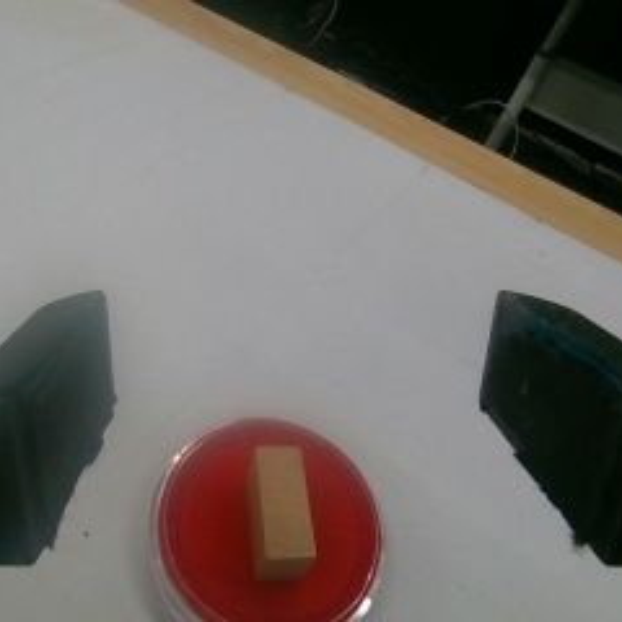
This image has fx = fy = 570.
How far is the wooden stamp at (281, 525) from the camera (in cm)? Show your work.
Actual size ~ 3.8 cm
Opposite edges: (276, 448), (286, 579)
Size in pixels = sqrt((286 - 276)**2 + (579 - 448)**2) = 131 px
Distance = focal length * actual size / size in pixels = 570 * 3.8 / 131 = 16.5 cm
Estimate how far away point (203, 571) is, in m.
0.174
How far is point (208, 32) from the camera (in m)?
0.503
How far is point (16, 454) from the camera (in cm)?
6.7
